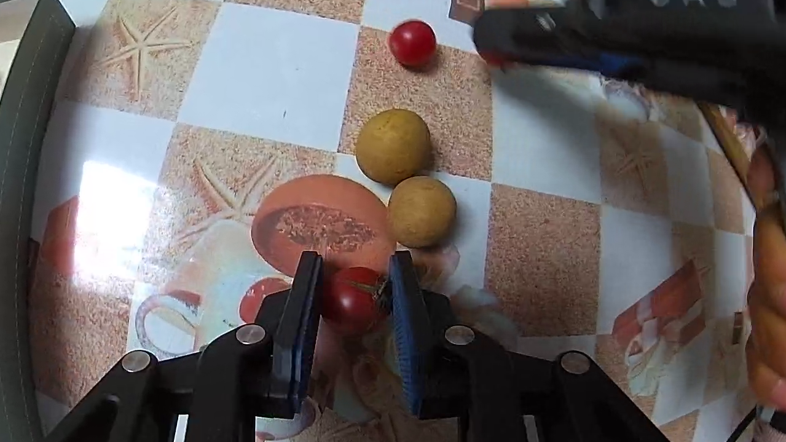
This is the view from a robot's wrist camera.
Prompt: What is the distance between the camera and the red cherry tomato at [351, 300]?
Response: 10.7 cm

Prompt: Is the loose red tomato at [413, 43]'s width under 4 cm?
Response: Yes

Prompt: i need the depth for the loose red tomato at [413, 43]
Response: 14.9 cm

